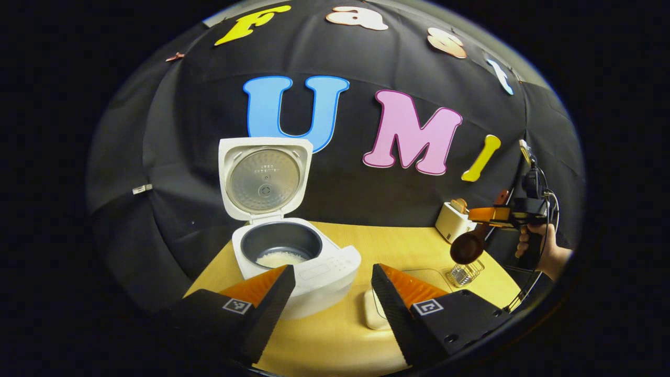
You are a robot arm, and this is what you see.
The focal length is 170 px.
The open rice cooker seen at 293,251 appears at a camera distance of 19.1in.
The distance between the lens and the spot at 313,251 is 17.5in.
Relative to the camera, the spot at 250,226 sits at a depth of 16.4in.
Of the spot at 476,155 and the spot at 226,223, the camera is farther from the spot at 226,223.
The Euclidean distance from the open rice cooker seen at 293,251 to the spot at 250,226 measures 6.3in.
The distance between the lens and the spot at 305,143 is 16.2in.
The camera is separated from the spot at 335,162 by 21.9in.
